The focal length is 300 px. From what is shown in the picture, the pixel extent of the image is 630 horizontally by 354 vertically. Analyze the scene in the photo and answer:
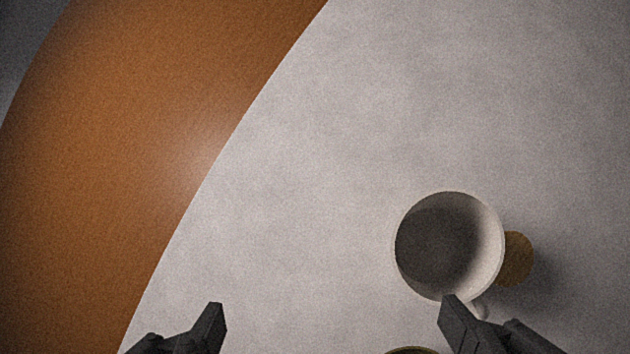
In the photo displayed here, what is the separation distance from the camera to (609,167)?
255 millimetres

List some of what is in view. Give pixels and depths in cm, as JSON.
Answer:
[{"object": "mug", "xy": [448, 248], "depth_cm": 29.3}, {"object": "cylinder", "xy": [515, 260], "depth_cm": 24.2}]

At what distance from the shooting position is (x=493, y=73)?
12.66 inches

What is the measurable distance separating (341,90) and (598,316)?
0.441 meters

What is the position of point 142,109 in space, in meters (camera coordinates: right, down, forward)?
(-0.980, -0.382, 1.491)

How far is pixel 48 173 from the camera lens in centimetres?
169.3

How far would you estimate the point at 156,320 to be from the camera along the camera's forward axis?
36.5 cm

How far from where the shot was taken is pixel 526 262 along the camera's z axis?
23.8cm

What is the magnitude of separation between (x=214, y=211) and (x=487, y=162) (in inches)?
13.39

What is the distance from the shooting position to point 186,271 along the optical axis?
368mm

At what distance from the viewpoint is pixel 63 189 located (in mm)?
1587

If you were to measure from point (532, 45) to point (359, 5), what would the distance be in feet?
0.841

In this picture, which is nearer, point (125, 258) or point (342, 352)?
point (342, 352)

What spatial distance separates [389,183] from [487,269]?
0.499 feet

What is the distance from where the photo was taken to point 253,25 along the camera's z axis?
1.410 meters

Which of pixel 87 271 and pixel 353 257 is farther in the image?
pixel 87 271

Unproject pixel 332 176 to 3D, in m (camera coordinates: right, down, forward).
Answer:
(0.020, -0.001, 0.346)

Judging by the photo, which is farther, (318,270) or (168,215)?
(168,215)
